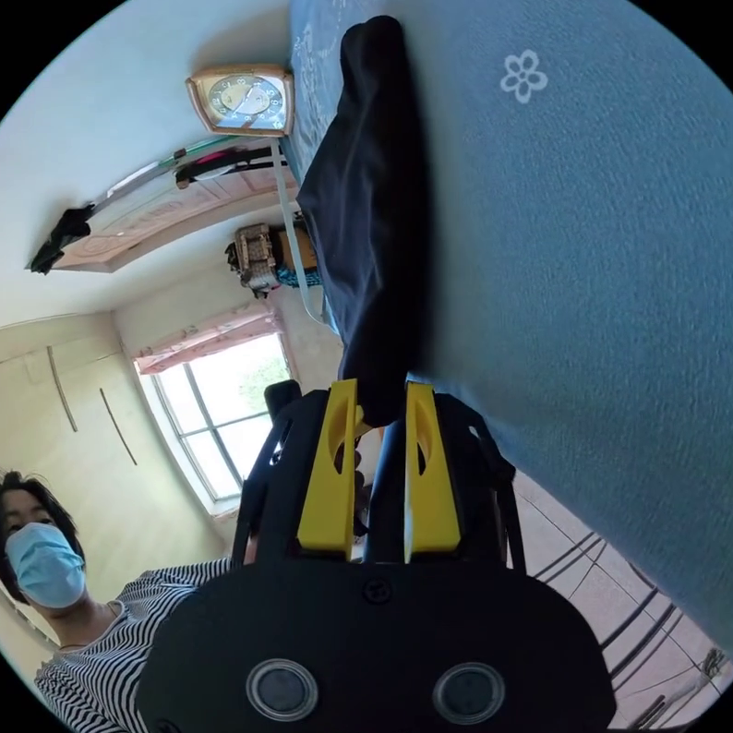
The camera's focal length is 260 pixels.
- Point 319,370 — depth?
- Depth: 415 cm.
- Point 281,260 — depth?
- Depth: 282 cm.
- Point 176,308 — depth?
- Depth: 328 cm.
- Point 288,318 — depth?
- Depth: 383 cm.
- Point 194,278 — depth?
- Depth: 327 cm.
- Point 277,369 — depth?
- Depth: 406 cm.
